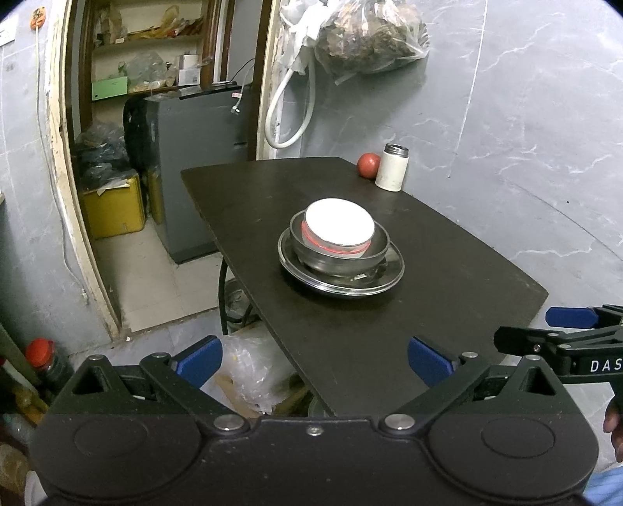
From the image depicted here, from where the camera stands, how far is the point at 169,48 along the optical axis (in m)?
1.409

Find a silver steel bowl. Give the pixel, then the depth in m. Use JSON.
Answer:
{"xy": [338, 260], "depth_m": 0.327}

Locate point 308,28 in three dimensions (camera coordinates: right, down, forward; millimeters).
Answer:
(-21, -639, 591)

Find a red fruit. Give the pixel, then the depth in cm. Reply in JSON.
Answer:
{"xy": [368, 164], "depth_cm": 70.2}

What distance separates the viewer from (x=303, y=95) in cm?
86.5

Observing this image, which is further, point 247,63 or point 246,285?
point 247,63

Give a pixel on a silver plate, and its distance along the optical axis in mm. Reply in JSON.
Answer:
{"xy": [374, 282], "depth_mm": 338}

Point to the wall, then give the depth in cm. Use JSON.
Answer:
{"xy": [526, 97], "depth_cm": 37.4}

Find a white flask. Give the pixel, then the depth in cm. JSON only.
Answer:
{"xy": [393, 167], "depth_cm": 65.2}

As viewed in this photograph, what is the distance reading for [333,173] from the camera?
2.384ft

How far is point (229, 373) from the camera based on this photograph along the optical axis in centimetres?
66.1

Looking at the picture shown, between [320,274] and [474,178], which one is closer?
[320,274]

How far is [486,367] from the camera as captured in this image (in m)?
0.079

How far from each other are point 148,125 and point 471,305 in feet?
4.794

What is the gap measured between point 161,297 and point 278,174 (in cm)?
98.4

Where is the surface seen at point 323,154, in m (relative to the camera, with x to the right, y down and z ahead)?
(0.025, -0.380, 0.946)

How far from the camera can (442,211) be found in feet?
2.059

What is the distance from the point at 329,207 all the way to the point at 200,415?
33.0 cm

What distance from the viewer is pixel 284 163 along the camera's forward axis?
748 millimetres

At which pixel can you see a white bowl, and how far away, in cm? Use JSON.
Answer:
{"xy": [339, 225], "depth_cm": 34.8}

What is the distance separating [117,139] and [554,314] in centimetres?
203.0

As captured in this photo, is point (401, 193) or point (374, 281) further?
point (401, 193)

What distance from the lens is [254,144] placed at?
1.039 metres
